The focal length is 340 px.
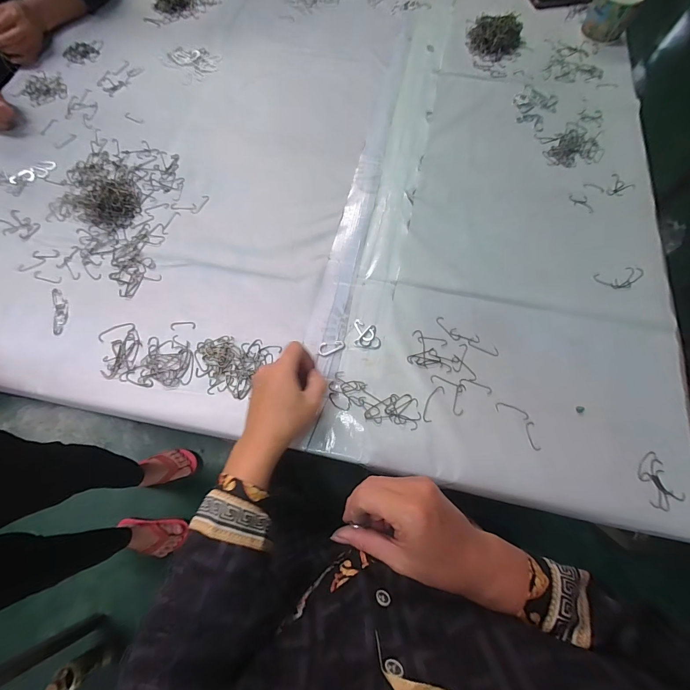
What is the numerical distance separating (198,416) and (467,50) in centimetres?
87.3

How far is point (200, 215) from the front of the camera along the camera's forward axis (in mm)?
551

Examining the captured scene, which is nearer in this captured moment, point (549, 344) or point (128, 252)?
point (549, 344)

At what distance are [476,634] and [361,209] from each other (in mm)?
531

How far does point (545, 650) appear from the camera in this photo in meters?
0.205

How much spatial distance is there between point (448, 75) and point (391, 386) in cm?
64.8

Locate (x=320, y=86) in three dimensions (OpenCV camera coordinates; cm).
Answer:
(-4.9, -52.2, 68.0)

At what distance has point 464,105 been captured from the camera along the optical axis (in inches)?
25.09

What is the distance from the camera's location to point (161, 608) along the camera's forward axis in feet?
0.855

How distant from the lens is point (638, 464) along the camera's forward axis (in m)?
0.412

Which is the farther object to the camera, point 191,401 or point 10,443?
point 10,443

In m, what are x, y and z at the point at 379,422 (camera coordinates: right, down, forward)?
(0.044, 0.098, 0.428)

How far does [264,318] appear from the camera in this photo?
48.3 centimetres

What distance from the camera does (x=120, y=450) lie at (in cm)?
115.3

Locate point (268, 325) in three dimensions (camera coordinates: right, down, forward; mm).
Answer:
(-108, -28, 479)

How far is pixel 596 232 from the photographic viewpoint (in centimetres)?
52.3

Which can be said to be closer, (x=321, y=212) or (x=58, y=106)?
(x=321, y=212)

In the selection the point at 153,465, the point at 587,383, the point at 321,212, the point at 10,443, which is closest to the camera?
the point at 587,383

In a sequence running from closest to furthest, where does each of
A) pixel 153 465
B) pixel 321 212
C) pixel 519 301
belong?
pixel 519 301
pixel 321 212
pixel 153 465

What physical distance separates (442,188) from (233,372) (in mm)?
448

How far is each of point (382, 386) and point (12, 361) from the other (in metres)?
0.506

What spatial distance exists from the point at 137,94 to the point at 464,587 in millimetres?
941

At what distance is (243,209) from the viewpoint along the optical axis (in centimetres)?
55.6
